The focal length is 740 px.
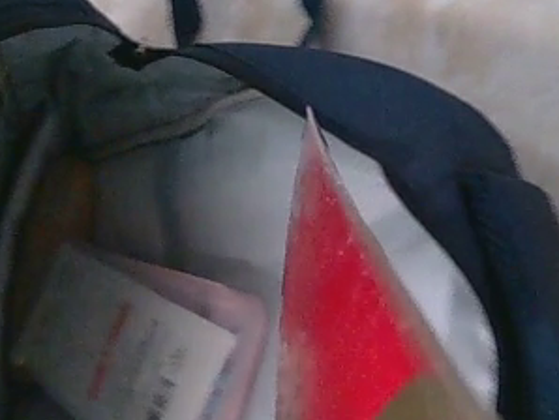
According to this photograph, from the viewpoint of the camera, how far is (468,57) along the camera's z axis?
34.1 cm

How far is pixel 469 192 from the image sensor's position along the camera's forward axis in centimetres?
22.8

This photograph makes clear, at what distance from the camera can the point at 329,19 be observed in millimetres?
421

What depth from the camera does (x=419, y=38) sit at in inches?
14.45

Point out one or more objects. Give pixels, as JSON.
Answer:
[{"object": "white packet", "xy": [134, 368]}, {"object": "red booklet", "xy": [340, 315]}]

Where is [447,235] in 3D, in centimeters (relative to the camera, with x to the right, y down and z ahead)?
(5.0, 0.8, 21.7)

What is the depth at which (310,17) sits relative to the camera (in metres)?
0.432

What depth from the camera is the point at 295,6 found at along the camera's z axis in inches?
17.67

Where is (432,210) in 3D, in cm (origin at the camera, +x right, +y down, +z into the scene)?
(4.6, 0.0, 22.2)

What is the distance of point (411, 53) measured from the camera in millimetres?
368

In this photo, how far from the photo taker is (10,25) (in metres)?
0.222
